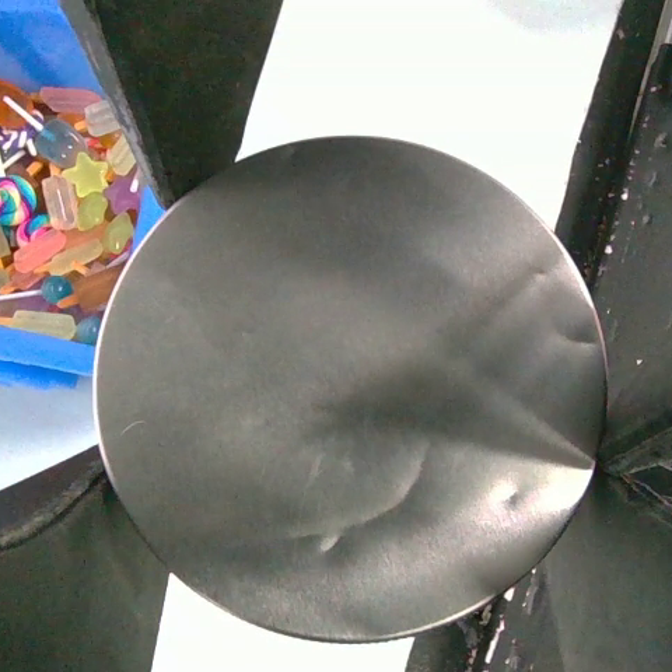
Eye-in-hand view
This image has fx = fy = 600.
To fit around the round metal disc, the fingers should spread 8.0 centimeters.
